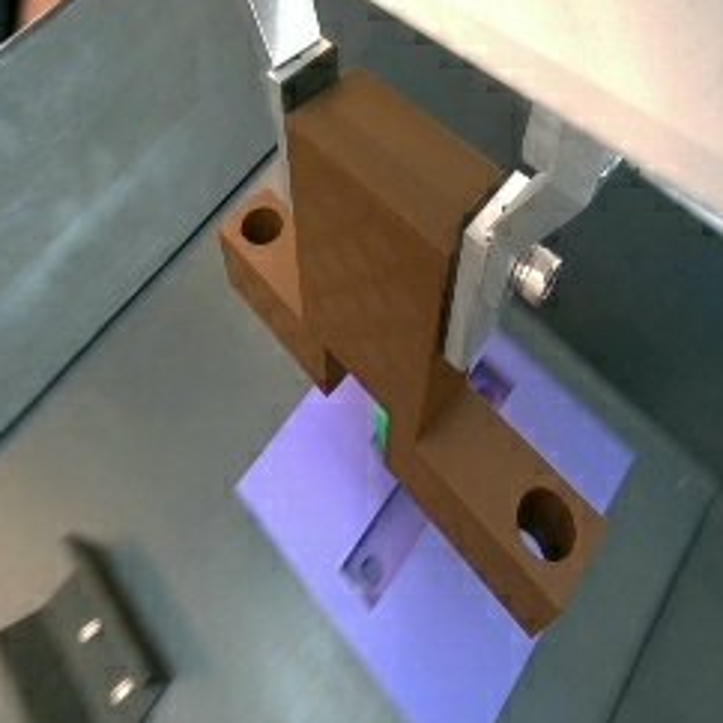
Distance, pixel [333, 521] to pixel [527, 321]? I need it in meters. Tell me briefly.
The straight-line distance between pixel [333, 521] and pixel [527, 321] is 0.255 m.
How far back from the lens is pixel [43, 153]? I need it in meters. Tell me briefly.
Pixel [43, 153] appears at a camera distance of 0.462 m.
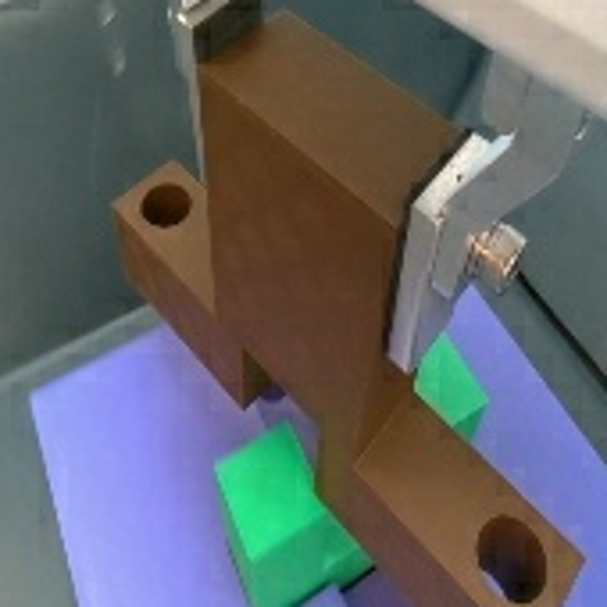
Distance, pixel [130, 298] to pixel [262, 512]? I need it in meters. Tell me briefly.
The straight-line distance between pixel [130, 298] and pixel [262, 512] is 0.208 m.
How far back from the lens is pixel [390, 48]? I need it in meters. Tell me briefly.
Pixel [390, 48] appears at a camera distance of 0.387 m.
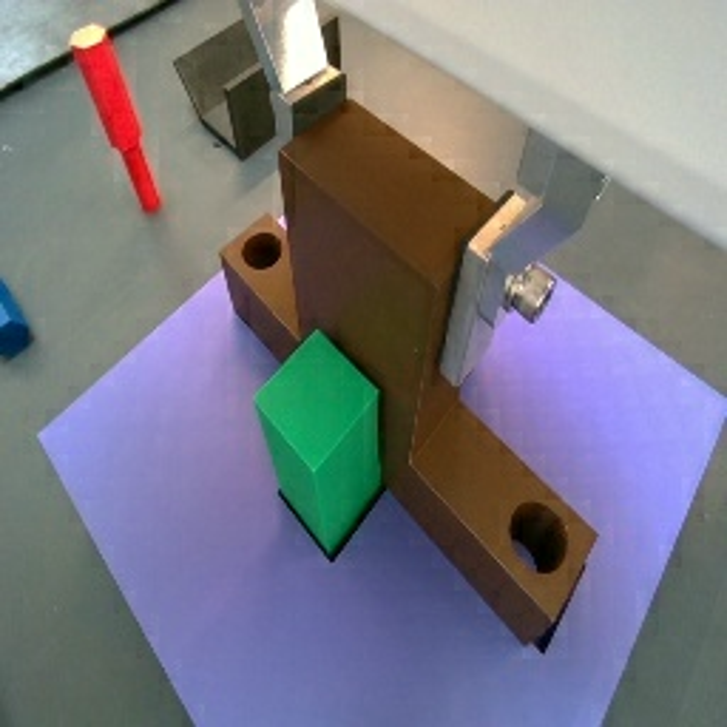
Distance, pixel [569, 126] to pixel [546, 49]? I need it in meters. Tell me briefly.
The straight-line distance between pixel [569, 126] and pixel [546, 49] is 0.009 m.
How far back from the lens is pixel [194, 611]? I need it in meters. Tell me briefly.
Pixel [194, 611] appears at a camera distance of 0.169 m.
